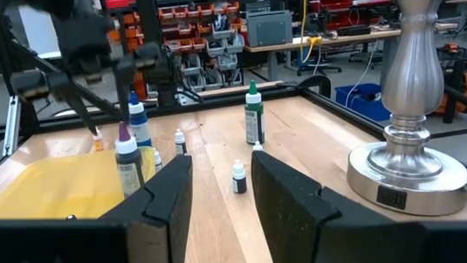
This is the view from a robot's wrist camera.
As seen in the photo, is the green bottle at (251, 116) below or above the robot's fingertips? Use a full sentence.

The green bottle at (251, 116) appears above the robot's fingertips in the photo.

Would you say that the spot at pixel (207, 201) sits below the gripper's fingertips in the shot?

Yes.

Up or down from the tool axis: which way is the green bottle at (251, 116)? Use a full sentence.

In the gripper's own frame, pointing straight at the green bottle at (251, 116) requires the gripper to move down.

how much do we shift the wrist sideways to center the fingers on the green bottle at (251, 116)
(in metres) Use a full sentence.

Centering the tool tip on the green bottle at (251, 116) calls for a sideways translation of 0.091 m right.

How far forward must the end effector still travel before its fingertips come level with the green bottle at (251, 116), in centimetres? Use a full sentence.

The green bottle at (251, 116) lies ahead of the gripper tips, along the gripper axis, by 38.3 cm.

